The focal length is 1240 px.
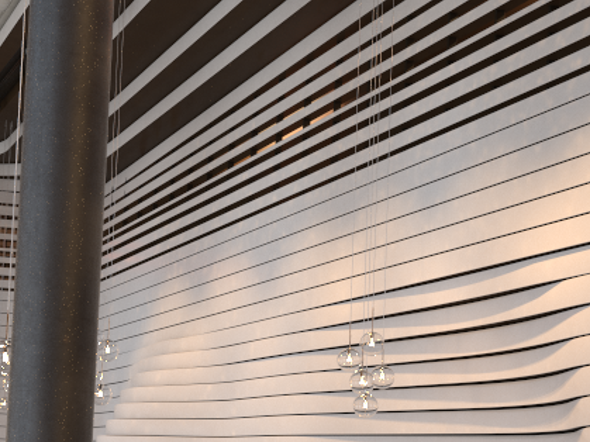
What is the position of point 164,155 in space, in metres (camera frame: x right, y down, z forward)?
(-1.58, -0.78, 15.08)

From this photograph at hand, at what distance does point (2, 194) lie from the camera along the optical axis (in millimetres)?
16110

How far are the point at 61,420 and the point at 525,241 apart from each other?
3.92 m

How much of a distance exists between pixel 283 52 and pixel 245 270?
2.08 metres

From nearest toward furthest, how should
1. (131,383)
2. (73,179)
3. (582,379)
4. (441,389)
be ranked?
(73,179), (582,379), (441,389), (131,383)

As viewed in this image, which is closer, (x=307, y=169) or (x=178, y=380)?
(x=307, y=169)

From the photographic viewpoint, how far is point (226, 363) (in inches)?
483

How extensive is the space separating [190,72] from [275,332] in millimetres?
3309

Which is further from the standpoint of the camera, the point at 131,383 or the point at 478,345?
the point at 131,383

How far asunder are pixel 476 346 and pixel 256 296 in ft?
11.0

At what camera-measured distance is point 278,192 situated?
38.1 ft

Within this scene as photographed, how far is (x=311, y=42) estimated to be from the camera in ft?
37.4

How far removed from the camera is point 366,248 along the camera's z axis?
9943 millimetres

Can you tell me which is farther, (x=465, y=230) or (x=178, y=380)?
(x=178, y=380)

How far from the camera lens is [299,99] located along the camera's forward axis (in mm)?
11643

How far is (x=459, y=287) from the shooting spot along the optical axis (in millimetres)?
8789

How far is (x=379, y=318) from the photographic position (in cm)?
989

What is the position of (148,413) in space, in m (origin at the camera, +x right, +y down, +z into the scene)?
(-1.53, 2.01, 12.86)

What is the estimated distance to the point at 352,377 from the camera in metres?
8.32

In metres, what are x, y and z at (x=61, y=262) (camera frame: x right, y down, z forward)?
(-0.99, 0.17, 5.22)

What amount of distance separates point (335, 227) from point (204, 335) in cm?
284

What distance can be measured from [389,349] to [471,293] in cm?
128

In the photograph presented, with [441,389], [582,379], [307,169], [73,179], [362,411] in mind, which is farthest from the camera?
[307,169]
